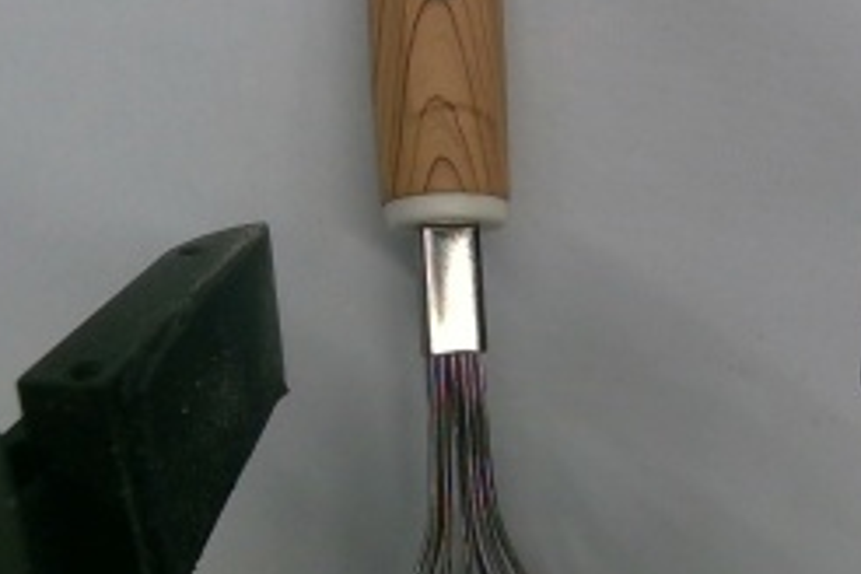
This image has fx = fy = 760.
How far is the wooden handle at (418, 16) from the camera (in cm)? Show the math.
Actual span: about 2.0 cm
Edge pixels: (373, 18), (499, 13)
Span in the image = sqrt((499 - 373)^2 + (18 - 13)^2) = 126 px
Depth = focal length * actual span / span in the image = 760 * 2.0 / 126 = 12.1 cm
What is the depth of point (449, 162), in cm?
11.7
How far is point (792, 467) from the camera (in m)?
0.144
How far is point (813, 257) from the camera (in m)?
0.148
